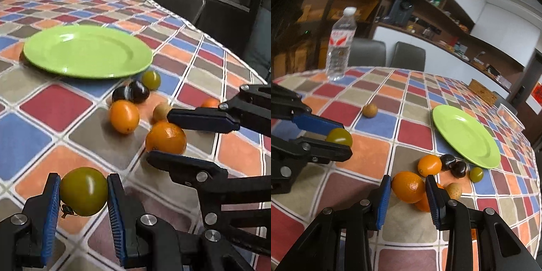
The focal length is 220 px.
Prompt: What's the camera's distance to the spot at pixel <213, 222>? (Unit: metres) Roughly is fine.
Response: 0.11

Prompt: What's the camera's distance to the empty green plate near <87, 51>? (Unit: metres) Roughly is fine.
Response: 0.35

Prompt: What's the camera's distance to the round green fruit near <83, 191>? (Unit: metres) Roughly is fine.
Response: 0.11

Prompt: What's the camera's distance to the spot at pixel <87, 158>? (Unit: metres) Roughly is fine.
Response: 0.20

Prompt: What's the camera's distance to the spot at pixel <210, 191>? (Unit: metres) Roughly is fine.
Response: 0.12

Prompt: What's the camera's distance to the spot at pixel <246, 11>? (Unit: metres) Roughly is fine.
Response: 2.03

